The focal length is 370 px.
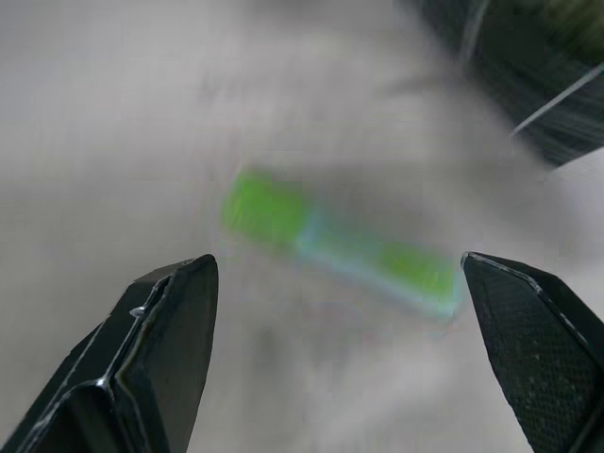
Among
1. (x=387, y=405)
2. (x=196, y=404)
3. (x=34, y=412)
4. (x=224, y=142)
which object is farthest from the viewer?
(x=224, y=142)

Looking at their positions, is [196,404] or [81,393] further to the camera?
[196,404]

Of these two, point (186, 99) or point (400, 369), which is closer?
point (400, 369)

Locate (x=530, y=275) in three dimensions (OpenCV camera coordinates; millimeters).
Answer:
(47, 9, 75)

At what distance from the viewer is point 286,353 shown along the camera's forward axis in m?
0.142

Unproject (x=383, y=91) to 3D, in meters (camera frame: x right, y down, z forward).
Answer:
(0.046, -0.074, 0.197)

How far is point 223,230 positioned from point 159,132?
2.26 inches

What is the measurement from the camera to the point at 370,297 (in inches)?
6.15

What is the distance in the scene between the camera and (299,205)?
0.164 metres

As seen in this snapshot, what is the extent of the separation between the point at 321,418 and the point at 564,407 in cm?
9.0

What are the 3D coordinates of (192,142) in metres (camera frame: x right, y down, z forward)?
(-0.048, -0.041, 0.170)

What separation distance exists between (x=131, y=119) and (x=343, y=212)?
10.7cm

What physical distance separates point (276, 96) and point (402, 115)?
6.6 cm

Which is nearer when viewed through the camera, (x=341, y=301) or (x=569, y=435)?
(x=569, y=435)

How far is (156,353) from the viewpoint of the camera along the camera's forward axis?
61 mm

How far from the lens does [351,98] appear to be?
19.2cm

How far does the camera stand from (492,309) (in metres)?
0.087

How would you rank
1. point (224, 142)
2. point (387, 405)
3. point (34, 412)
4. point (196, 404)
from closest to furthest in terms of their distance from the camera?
1. point (34, 412)
2. point (196, 404)
3. point (387, 405)
4. point (224, 142)

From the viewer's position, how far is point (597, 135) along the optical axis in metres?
0.156

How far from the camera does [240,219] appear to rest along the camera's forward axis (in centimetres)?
15.9

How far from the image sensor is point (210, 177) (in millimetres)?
165
